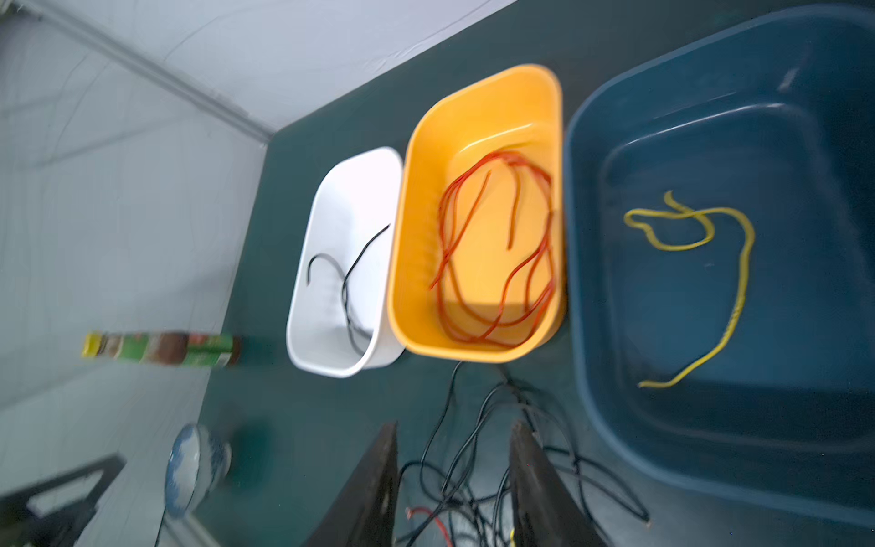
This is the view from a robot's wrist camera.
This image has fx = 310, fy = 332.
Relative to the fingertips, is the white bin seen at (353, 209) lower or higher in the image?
higher
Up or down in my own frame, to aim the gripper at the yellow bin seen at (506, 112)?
up
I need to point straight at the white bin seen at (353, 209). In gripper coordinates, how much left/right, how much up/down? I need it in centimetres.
left 14.2 centimetres, down 5.2 centimetres
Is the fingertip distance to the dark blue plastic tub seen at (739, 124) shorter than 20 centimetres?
no
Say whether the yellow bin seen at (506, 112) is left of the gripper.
no
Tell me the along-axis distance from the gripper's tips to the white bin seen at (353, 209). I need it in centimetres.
38.4 centimetres
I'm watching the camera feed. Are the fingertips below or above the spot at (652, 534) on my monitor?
above
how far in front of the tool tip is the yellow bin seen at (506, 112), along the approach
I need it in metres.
0.291 metres
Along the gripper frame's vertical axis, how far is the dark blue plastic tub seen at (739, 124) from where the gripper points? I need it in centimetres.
up 7.2 centimetres
